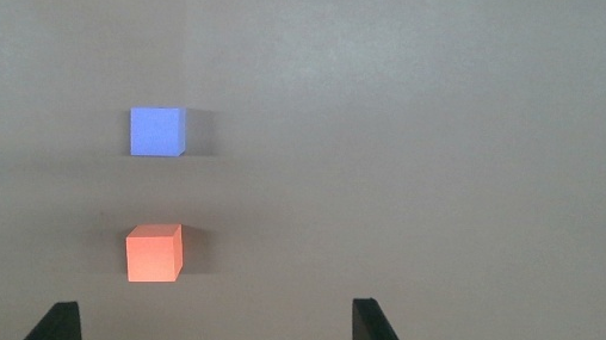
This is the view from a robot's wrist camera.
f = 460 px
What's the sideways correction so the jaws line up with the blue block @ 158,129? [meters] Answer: 0.098 meters left
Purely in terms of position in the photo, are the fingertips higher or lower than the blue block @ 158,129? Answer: lower
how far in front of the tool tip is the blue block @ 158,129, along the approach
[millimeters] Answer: ~424 millimeters
